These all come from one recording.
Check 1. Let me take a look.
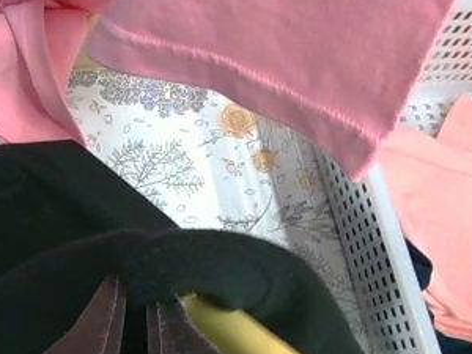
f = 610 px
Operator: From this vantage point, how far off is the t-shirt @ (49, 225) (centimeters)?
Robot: approximately 38.3 cm
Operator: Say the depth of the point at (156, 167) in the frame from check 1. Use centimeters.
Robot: approximately 46.3 cm
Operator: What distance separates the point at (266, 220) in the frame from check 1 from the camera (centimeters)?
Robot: approximately 48.3 cm
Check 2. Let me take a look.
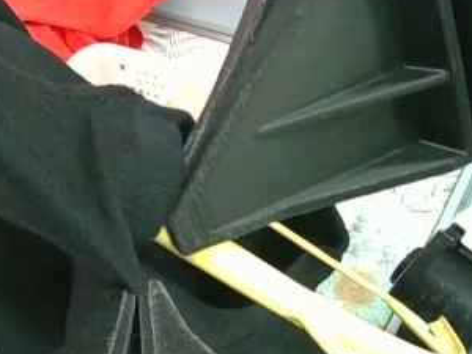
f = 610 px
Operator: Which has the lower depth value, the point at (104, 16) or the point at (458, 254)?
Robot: the point at (458, 254)
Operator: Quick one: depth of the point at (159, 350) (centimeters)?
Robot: approximately 9.5 cm
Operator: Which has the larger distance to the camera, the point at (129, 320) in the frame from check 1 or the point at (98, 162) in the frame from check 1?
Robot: the point at (98, 162) in the frame from check 1
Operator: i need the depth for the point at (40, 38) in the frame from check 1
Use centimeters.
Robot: approximately 39.3 cm
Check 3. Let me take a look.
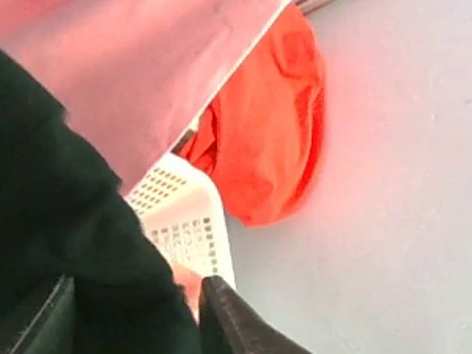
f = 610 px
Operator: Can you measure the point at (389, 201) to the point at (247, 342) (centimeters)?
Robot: approximately 79.0 cm
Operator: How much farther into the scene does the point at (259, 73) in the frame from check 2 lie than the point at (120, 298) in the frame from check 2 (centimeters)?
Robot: approximately 2.1 cm
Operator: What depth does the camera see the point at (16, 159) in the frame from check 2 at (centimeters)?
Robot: approximately 12.9 cm
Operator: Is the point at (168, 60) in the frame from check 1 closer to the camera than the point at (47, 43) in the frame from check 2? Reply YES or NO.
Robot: YES
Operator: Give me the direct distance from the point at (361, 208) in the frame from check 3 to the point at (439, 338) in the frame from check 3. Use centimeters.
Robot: approximately 20.3 cm
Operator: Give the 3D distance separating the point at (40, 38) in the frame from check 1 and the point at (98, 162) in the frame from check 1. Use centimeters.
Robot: approximately 9.1 cm
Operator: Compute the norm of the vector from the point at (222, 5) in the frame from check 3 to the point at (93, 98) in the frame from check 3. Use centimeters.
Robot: approximately 9.6 cm
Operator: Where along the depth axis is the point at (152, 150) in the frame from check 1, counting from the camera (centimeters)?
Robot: approximately 46.7 cm
